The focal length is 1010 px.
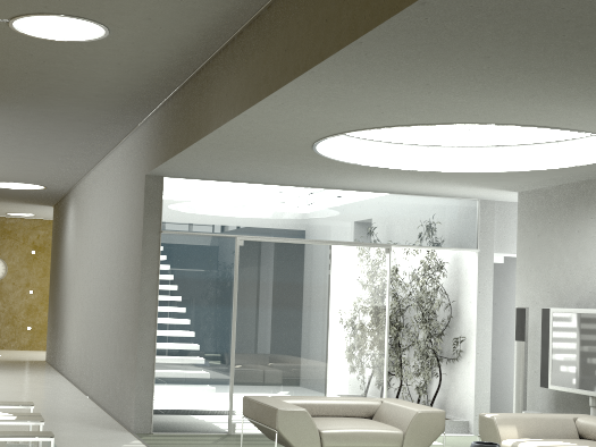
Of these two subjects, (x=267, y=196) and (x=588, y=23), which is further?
(x=267, y=196)

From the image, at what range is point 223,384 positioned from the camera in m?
10.6

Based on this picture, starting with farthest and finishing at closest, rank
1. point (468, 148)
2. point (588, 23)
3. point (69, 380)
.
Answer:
point (69, 380) → point (468, 148) → point (588, 23)

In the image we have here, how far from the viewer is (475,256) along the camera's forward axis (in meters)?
11.8

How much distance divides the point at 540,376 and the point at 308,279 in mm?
2633

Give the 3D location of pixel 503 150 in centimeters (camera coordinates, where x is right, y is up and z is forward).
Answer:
(188, 67, 939)

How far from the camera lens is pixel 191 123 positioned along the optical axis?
27.9 feet

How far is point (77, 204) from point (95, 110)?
22.2 ft

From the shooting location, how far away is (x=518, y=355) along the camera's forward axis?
10.3 metres

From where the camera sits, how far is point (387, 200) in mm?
11398

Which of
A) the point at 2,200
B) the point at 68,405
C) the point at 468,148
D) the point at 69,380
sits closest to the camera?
the point at 468,148

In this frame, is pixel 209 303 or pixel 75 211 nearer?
pixel 209 303

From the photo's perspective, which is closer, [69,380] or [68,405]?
[68,405]

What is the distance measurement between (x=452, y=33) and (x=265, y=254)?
6.26m

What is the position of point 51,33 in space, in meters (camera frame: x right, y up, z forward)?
(-1.83, 1.41, 7.41)

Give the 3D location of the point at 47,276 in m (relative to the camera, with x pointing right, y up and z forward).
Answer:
(-6.27, -1.32, 24.80)

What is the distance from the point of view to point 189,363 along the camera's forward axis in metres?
10.5

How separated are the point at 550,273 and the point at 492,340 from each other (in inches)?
72.8

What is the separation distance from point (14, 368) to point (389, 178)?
1091 cm

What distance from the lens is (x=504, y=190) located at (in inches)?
426

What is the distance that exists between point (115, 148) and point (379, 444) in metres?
6.02

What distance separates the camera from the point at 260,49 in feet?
21.6

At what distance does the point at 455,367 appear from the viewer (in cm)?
1205
